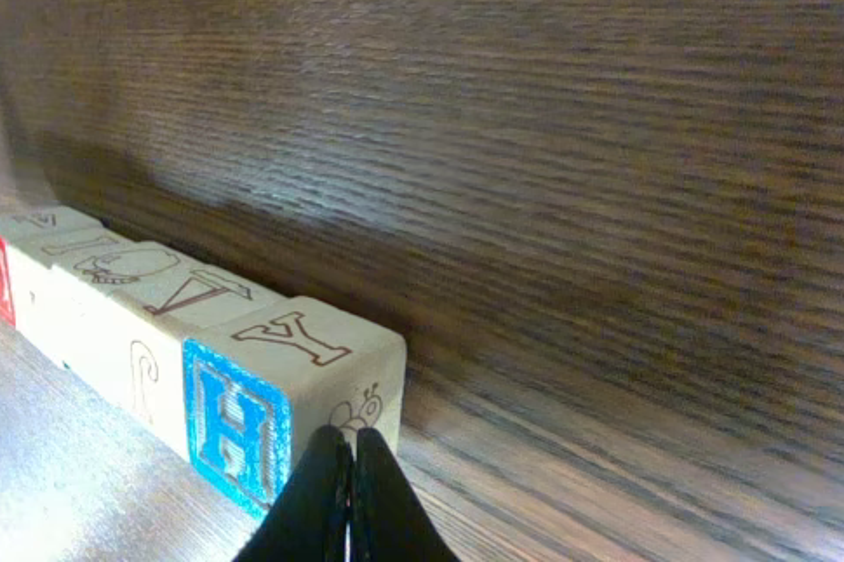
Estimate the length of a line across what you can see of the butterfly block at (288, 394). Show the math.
Real size ≈ 4.8 cm
Edges: (189, 444), (402, 338)
Apparent size = sqrt((402 - 189)^2 + (444 - 338)^2) = 238 px
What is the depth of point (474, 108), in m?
0.10
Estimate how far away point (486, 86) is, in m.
0.09
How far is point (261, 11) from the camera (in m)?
0.12
